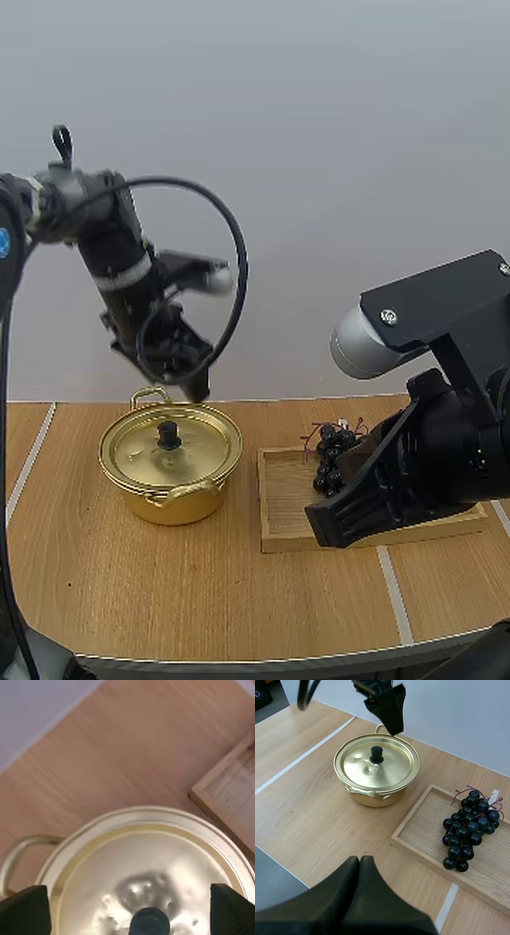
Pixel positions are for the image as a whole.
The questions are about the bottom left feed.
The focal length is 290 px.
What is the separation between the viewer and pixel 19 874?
286mm

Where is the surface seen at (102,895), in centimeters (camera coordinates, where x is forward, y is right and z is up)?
(20.5, -1.7, -6.4)

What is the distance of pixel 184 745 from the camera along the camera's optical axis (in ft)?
0.957

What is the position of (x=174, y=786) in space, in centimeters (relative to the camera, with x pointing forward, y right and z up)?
(28.6, 4.8, 2.1)

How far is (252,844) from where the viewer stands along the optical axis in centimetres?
24.7

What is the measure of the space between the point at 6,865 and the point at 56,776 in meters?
0.123

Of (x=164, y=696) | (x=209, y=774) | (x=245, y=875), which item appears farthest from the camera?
(x=164, y=696)

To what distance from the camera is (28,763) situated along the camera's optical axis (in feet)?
0.995

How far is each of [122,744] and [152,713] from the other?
0.150 feet

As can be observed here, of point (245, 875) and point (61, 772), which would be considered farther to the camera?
point (61, 772)

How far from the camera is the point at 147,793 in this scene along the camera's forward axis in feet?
0.942

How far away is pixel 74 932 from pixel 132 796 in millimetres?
138

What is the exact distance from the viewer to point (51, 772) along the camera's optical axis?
30.0 centimetres

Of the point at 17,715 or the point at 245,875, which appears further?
the point at 17,715

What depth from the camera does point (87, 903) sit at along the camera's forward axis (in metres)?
0.206

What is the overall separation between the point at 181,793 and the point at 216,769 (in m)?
0.043

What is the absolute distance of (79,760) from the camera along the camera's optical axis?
299 mm
